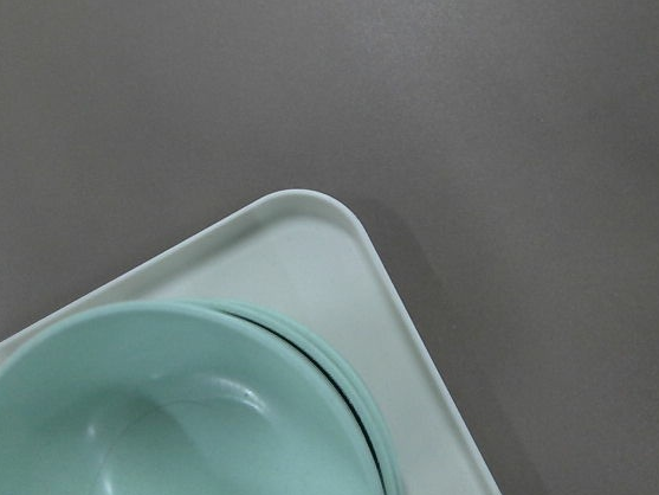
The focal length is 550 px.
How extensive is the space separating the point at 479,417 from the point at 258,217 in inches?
5.08

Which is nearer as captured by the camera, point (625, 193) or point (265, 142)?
point (625, 193)

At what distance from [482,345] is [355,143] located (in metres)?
0.10

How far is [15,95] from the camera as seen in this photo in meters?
0.29

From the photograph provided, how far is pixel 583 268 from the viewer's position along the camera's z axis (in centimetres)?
22.6

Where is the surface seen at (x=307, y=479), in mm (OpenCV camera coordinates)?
(-8, 86, 203)

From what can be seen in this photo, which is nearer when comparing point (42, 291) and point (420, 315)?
point (420, 315)

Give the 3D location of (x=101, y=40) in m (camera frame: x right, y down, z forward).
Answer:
(-0.117, -0.106, 0.280)

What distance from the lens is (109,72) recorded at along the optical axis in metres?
0.28

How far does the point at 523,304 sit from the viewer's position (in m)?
0.23

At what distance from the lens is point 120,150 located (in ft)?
0.90

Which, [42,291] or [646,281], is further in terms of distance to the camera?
[42,291]

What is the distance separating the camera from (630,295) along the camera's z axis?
222 millimetres

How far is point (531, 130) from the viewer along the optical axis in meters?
0.23

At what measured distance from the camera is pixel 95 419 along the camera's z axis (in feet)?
0.67

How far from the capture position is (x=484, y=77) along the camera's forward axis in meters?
0.24

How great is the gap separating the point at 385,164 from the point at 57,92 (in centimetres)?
17.5

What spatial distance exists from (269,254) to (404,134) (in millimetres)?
82

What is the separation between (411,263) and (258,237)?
7.0cm

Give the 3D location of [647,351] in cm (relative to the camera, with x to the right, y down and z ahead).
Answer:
(12.8, 4.2, 21.9)

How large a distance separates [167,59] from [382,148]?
118mm

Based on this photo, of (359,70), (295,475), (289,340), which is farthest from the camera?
(359,70)

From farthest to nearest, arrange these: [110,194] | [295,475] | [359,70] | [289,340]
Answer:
[110,194], [359,70], [289,340], [295,475]
